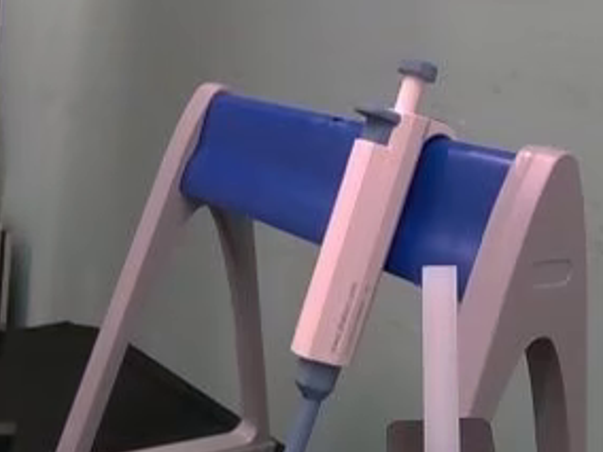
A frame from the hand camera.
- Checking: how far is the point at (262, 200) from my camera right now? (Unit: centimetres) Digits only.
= 47.9
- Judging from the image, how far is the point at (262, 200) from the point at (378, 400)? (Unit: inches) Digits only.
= 20.5
